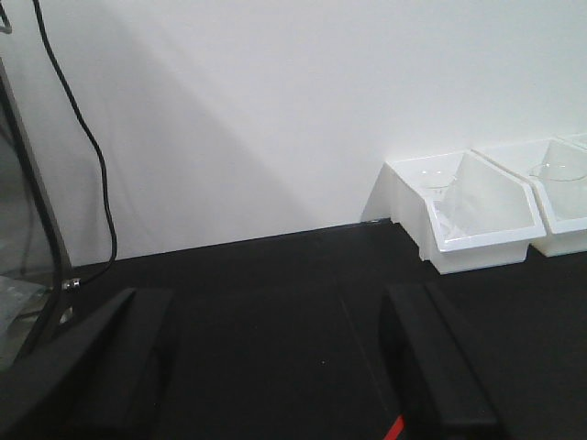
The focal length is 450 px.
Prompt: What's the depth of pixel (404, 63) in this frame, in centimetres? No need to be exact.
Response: approx. 75 centimetres

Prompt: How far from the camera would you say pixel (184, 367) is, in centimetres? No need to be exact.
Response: approx. 56 centimetres

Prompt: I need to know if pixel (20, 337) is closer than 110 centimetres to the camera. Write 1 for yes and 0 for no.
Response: 1

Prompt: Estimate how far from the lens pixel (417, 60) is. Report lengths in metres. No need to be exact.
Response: approx. 0.75 metres

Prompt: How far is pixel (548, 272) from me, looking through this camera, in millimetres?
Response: approx. 641 millimetres

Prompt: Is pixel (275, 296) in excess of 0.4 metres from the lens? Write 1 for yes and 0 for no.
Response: 1

